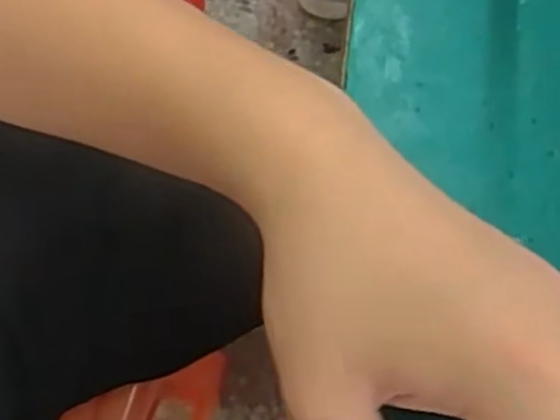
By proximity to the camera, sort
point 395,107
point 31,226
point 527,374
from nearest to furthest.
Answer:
1. point 527,374
2. point 395,107
3. point 31,226

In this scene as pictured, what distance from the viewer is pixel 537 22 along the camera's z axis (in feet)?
1.01

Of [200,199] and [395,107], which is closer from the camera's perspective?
[395,107]

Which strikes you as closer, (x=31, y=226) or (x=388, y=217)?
(x=388, y=217)

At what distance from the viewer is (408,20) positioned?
1.002 feet

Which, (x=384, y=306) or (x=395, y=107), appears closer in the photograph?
(x=384, y=306)

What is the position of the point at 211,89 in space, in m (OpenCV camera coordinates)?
(-0.020, -0.034, 0.221)

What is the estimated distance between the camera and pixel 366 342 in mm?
201

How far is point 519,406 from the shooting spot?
0.627 ft

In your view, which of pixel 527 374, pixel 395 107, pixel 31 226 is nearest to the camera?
pixel 527 374

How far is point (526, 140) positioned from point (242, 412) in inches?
30.05

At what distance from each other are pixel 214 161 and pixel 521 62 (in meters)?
0.14

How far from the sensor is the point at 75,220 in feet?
1.33

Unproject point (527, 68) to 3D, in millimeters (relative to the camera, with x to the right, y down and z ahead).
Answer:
(93, -53, 301)

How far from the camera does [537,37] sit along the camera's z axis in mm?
306

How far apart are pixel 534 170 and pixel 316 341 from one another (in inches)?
5.09

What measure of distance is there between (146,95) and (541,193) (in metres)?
0.15

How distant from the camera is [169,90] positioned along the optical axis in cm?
23.0

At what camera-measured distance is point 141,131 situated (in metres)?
0.25

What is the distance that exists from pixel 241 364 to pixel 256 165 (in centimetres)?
76.8

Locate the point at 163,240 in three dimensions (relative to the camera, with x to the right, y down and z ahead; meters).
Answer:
(-0.063, 0.016, 0.417)

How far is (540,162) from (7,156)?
0.26 meters

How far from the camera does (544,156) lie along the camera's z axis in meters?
0.29
